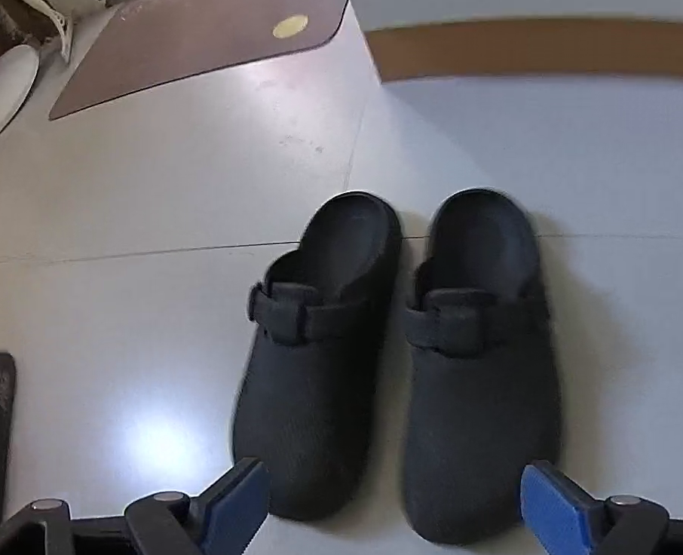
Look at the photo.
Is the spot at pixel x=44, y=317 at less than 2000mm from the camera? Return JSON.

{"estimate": true}

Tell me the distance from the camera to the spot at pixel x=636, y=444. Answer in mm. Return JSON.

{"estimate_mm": 358}

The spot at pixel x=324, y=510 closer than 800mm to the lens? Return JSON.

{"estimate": true}

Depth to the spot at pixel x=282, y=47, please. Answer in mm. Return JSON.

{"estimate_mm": 745}

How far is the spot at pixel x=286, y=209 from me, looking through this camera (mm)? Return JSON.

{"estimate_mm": 582}

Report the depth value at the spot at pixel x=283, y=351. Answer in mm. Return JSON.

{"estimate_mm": 403}

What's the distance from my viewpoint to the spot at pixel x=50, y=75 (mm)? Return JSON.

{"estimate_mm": 1027}

